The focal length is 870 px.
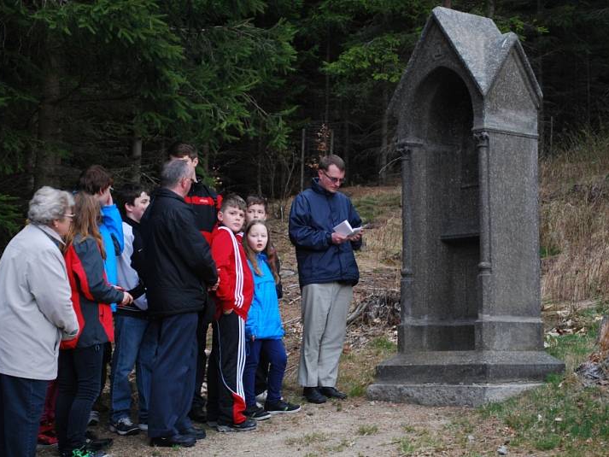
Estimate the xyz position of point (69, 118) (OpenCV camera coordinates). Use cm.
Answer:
(-306, -144, 1143)

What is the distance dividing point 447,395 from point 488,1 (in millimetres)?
15288

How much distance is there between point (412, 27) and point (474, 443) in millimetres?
18421

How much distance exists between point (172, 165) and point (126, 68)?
4016 mm

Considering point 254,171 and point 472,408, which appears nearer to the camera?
point 472,408

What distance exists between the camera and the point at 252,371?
6812 mm

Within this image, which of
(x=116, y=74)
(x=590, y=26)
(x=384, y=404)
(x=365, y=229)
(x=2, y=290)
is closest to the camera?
(x=2, y=290)

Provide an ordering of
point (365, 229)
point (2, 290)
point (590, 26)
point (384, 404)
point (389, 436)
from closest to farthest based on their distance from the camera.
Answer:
point (2, 290) → point (389, 436) → point (384, 404) → point (365, 229) → point (590, 26)

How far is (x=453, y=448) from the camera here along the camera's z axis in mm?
5462

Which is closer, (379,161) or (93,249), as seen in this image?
(93,249)

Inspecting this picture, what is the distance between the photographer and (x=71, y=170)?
12085mm

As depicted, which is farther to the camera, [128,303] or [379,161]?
[379,161]

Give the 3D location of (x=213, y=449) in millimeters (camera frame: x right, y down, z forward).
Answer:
(-615, 1502, 5940)

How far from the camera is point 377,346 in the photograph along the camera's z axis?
359 inches

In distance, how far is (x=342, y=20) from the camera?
81.1 feet

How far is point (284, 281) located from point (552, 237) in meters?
4.09

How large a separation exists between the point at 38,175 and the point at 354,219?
411 centimetres

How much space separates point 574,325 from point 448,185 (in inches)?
84.5

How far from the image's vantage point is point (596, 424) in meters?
5.41

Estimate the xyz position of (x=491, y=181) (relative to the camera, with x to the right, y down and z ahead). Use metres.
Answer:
(1.53, -0.39, 7.14)

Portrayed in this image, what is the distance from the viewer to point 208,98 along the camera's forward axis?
391 inches

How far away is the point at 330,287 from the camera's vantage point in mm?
7431

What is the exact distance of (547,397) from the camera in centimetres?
622
